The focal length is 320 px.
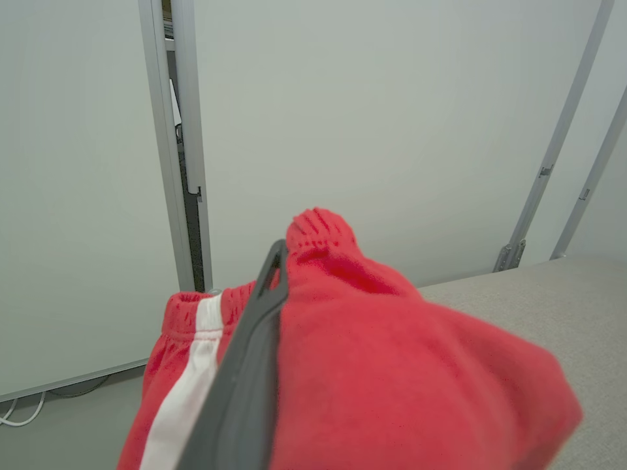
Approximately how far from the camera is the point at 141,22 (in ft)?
1.49

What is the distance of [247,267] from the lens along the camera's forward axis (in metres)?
0.75

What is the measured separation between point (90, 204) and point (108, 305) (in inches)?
9.02

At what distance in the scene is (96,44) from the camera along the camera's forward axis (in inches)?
17.36

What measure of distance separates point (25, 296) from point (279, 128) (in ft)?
1.89

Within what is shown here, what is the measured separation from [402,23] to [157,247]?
64.8 centimetres

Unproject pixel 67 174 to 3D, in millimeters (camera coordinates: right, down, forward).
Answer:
(-410, -101, 503)

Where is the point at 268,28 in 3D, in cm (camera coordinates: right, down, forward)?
(-7.5, -34.6, 52.0)

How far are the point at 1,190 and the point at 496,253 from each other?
1322 millimetres

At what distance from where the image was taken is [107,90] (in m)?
0.47

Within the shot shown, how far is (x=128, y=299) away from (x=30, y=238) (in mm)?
213

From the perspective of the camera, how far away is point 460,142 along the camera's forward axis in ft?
2.65

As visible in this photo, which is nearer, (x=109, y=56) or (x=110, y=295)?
(x=109, y=56)

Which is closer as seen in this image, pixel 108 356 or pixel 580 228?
pixel 108 356

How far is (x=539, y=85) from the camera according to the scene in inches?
32.08

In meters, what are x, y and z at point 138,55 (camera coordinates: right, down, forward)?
(-0.271, -0.280, 0.472)

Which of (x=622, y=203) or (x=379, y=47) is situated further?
(x=622, y=203)

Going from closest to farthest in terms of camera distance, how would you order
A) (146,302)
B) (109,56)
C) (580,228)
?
(109,56) → (146,302) → (580,228)

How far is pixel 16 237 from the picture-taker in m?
0.51

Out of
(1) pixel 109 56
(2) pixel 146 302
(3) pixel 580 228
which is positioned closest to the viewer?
(1) pixel 109 56

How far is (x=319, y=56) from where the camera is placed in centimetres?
57.4

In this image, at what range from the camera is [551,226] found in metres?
1.04

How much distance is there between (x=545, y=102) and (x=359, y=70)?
1.907ft
